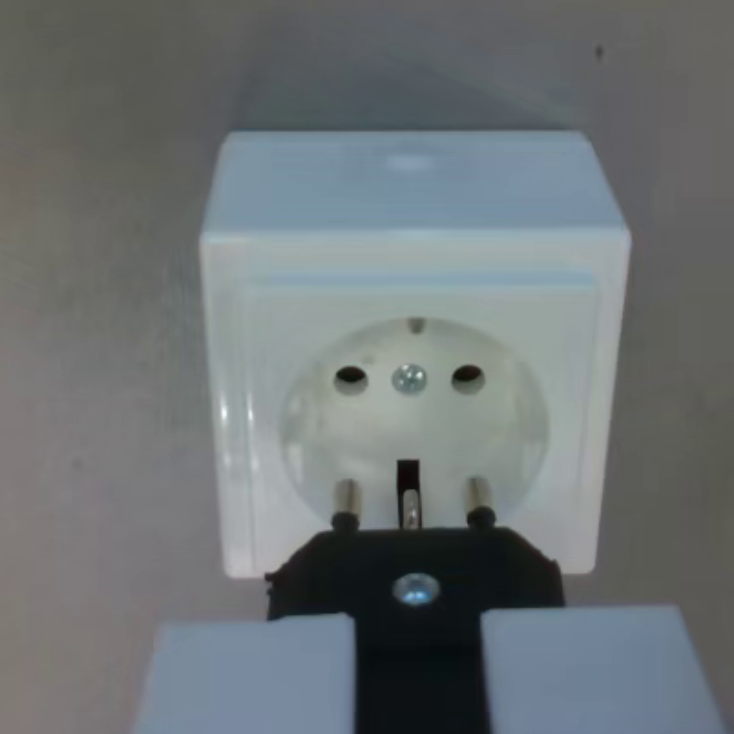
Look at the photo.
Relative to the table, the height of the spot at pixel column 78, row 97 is 0.000 metres.
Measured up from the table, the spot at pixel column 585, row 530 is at 0.051 metres.
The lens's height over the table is 0.187 metres.
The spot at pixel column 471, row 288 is 0.053 metres above the table.
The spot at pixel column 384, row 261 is 0.051 metres above the table.
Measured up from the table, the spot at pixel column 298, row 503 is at 0.051 metres.
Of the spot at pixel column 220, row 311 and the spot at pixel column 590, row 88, the spot at pixel column 590, row 88 is lower.
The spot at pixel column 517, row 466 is 0.046 metres above the table.
